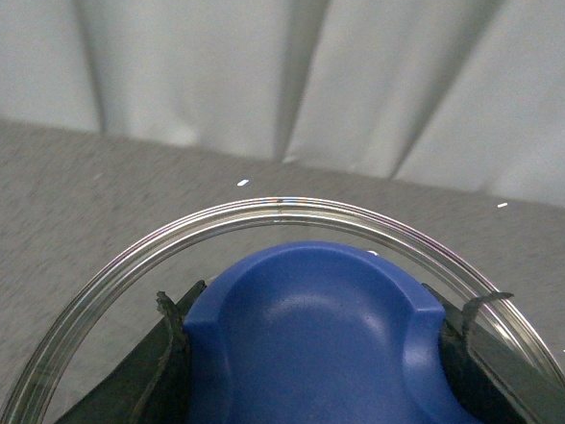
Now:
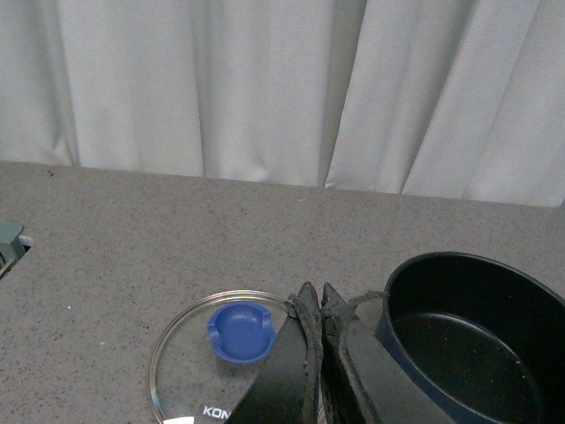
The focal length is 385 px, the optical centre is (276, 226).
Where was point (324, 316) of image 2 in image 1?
on the gripper
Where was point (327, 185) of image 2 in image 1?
[287, 158]
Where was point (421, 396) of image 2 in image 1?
on the gripper
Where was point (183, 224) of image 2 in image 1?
[41, 218]
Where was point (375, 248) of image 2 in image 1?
hidden
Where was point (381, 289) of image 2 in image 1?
hidden
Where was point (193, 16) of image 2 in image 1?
out of view
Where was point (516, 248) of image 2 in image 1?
[550, 284]
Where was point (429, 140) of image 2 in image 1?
[450, 108]
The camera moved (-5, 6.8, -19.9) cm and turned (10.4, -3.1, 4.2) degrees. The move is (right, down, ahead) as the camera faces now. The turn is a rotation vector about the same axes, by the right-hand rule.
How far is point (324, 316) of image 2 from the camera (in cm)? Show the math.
Match in image 1: it moves with the camera, so can't triangulate
Depth by eye ≈ 8.5 cm
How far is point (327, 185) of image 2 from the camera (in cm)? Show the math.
Match in image 1: (287, 158)
Lens distortion: small
Without the rotation = (287, 158) rotated by (-10.4, 3.1, -4.2) degrees = (305, 227)
Parallax in y = 227 - 185 = 42 px
Pixels from centre = 227 - 226 = 1 px
Depth = (focal length · move down - pixels from centre · move ahead) / parallax = (385 · 6.8 - 1 · (-19.9)) / 42 = (2618 - (-19.9)) / 42 = 2637.9 / 42 = 62.8 cm
